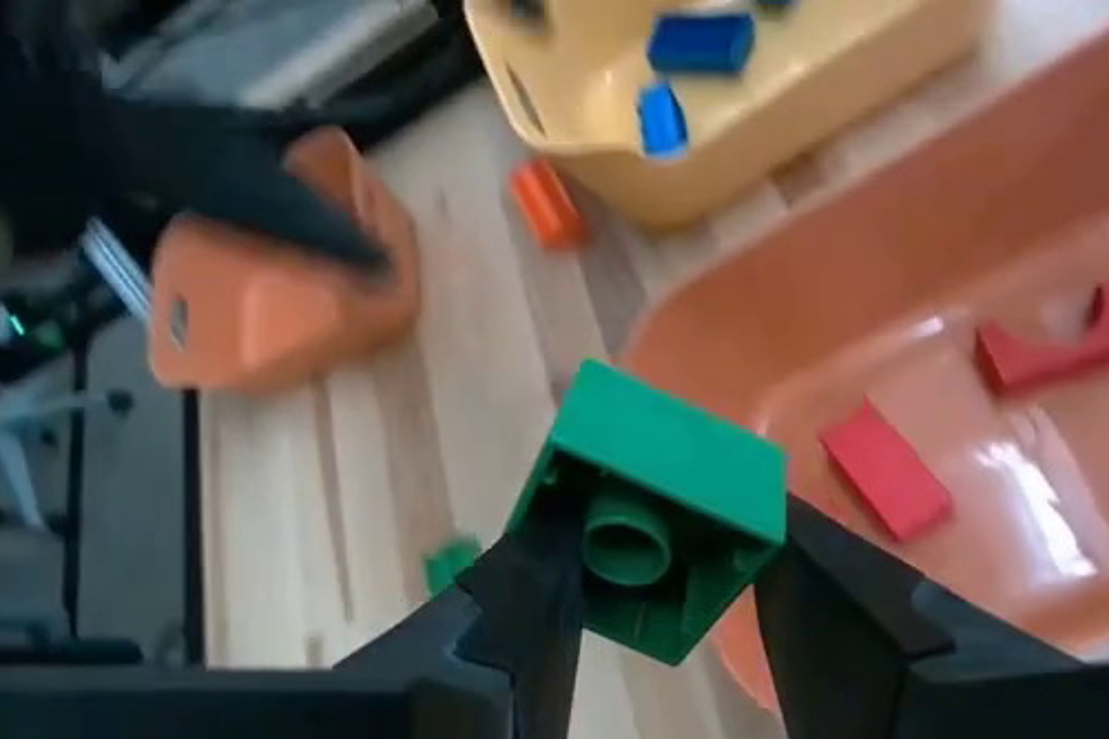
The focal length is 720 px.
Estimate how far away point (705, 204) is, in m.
0.42
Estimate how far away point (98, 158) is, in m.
0.13
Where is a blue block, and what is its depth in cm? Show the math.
Position in the image: (700, 43)
Edge pixels: (649, 43), (751, 43)
Size in pixels = 751 − 649 = 102 px
Real size ≈ 6.6 cm
Distance = focal length × real size / size in pixels = 720 × 6.6 / 102 = 46.6 cm
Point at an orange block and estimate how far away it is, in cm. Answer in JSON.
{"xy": [539, 189], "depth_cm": 48.2}
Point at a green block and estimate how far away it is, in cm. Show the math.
Position in the image: (676, 474)
Edge pixels: (535, 468), (758, 570)
Size in pixels = √((758 − 535)² + (570 − 468)²) = 245 px
Real size ≈ 3.1 cm
Distance = focal length × real size / size in pixels = 720 × 3.1 / 245 = 9.1 cm
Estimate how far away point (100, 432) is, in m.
2.14
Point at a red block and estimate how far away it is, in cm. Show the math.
Position in the image: (897, 485)
Edge pixels: (845, 420), (931, 527)
Size in pixels = √((931 − 845)² + (527 − 420)²) = 137 px
Real size ≈ 5.9 cm
Distance = focal length × real size / size in pixels = 720 × 5.9 / 137 = 31.0 cm
